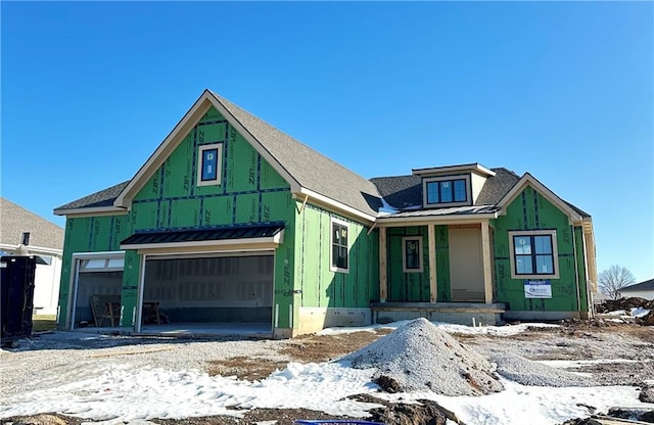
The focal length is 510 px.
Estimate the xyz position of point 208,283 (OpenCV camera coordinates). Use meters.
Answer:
(-5.27, 3.17, 22.89)

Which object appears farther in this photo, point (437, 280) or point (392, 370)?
point (437, 280)

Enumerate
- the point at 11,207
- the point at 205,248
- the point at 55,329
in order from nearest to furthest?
the point at 205,248 → the point at 55,329 → the point at 11,207

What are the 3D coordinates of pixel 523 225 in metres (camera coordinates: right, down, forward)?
(7.03, 0.46, 18.33)

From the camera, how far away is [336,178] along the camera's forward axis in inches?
754

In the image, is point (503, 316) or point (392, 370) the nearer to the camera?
point (392, 370)

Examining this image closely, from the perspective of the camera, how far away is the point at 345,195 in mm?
17688

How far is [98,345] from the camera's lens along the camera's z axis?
41.5ft

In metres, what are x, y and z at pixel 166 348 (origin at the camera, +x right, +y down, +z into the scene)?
(-3.60, 3.05, 11.47)

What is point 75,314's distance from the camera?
57.7ft

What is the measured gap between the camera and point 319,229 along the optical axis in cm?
1545

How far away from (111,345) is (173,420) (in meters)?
8.18

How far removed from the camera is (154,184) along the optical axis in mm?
16594

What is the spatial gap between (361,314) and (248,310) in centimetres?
637

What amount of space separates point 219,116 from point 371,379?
36.3ft

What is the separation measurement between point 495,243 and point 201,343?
36.7 feet

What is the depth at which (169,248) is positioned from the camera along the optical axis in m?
15.3

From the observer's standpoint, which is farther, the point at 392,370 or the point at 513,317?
the point at 513,317

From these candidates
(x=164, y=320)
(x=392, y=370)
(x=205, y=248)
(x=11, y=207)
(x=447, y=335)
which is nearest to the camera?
(x=392, y=370)

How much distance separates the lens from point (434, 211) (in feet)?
62.6

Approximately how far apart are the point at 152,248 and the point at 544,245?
13.2m

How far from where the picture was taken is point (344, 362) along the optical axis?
8.38m

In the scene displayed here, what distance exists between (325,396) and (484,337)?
26.8ft
